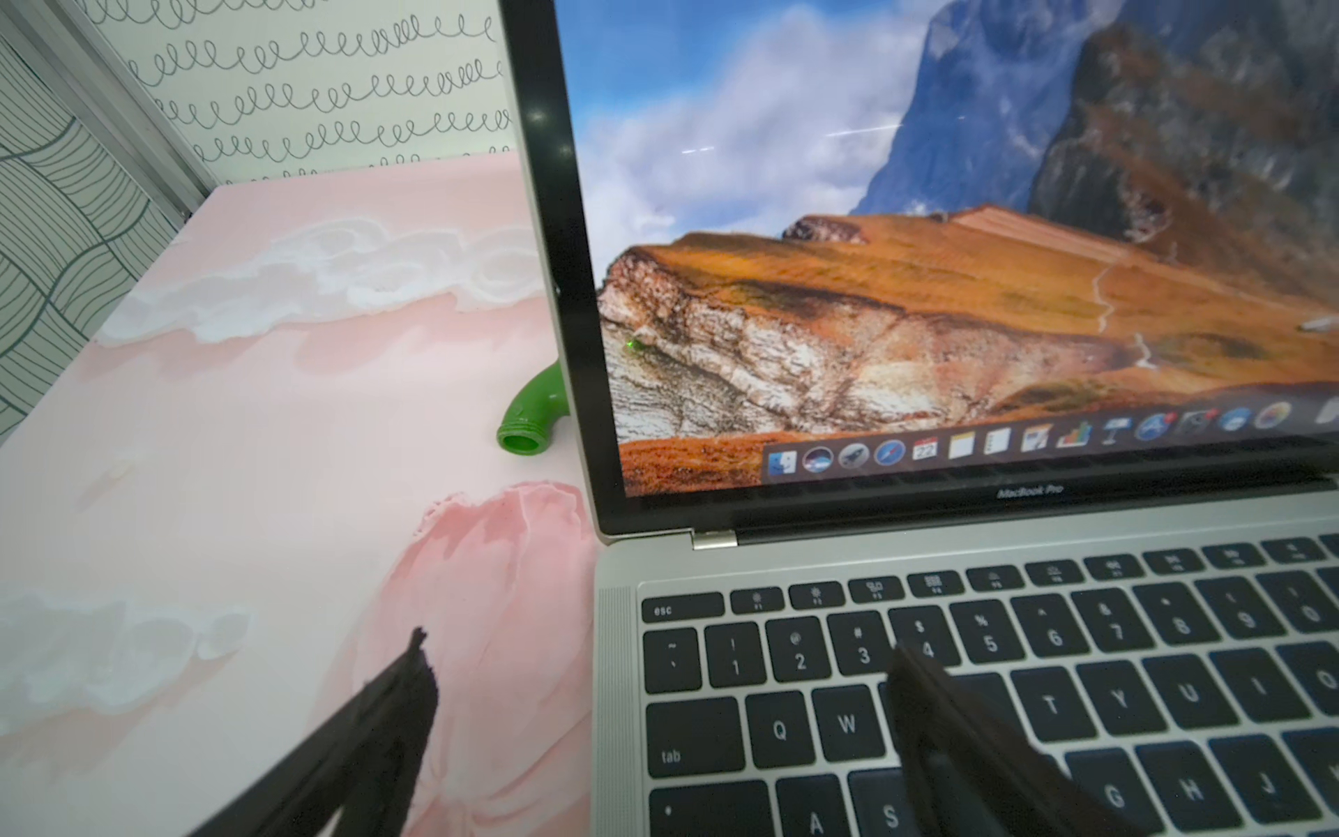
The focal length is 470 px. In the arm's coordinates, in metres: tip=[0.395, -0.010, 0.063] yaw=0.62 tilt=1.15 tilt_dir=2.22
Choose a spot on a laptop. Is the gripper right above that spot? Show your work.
Laptop: at (941, 251)
Where the gripper would land: (674, 714)
Error right in the image ≈ 0.072 m
Error up in the image ≈ 0.082 m
Image right, in the arm's axes = (cos(yaw), sin(yaw)) = (cos(0.62), sin(0.62)) = (0.814, 0.581)
Image up, in the arm's axes = (-sin(yaw), cos(yaw)) = (-0.581, 0.814)
Move = error right * image right + error up * image up = 0.072 * (0.814, 0.581) + 0.082 * (-0.581, 0.814) = (0.011, 0.109) m
New position = tip + move = (0.395, -0.010) + (0.011, 0.109) = (0.406, 0.099) m
Distance to move = sqrt(0.011^2 + 0.109^2) = 0.110 m
Lined up (within 0.02 m)? 0.110 >= 0.02, so no
